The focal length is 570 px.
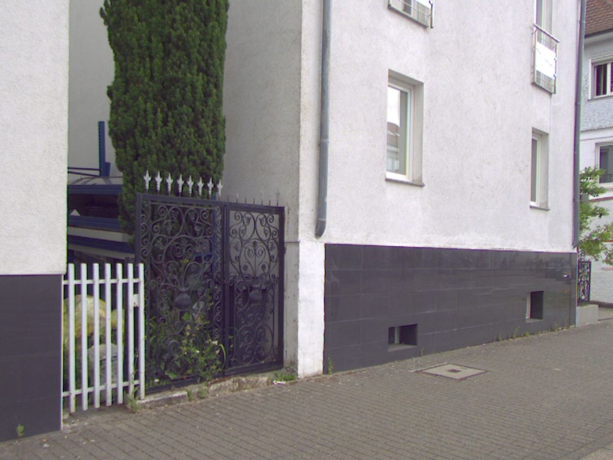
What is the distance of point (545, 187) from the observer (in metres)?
11.7

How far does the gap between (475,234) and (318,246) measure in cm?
373

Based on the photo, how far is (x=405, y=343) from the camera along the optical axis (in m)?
8.02

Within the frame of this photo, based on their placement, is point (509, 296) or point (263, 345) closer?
point (263, 345)

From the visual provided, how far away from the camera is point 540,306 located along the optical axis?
11.6m

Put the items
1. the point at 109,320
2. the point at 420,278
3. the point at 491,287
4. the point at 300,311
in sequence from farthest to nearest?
1. the point at 491,287
2. the point at 420,278
3. the point at 300,311
4. the point at 109,320

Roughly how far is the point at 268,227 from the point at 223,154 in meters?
1.07

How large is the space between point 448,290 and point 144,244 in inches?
190

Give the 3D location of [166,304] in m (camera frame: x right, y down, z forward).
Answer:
(-1.35, 0.70, 5.34)

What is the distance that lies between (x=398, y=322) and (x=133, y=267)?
3.99 m

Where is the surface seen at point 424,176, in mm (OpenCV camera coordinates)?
(1625, -706, 8210)

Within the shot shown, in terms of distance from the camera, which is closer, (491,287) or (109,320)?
(109,320)

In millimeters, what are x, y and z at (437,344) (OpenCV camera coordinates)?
(1889, 1605, 8403)

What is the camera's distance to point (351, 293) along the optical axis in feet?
22.6

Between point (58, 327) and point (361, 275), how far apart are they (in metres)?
3.71

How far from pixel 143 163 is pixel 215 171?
1.56 meters

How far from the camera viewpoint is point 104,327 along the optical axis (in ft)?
15.6

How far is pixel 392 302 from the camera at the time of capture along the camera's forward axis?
756cm

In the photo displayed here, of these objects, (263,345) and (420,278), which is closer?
(263,345)

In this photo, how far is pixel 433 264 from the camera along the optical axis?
8.31 metres

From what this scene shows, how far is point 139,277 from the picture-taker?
5910 mm

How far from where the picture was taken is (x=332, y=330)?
6625mm

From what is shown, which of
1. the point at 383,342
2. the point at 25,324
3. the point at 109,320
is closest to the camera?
the point at 25,324
